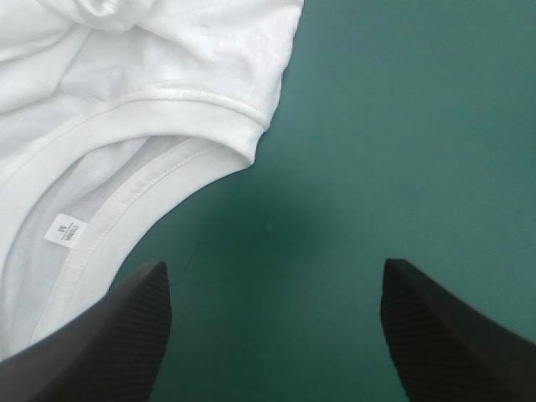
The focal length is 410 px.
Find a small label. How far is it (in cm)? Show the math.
Position in the image: (66, 230)
Edges: (58, 244), (72, 217)
Size in the image = sqrt((72 - 58)^2 + (244 - 217)^2) = 30 px
True size: about 1.6 cm
Depth = focal length * true size / size in the image = 410 * 1.6 / 30 = 21.9 cm
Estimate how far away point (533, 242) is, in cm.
23.7
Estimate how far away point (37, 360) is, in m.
0.073
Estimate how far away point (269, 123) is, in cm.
22.4
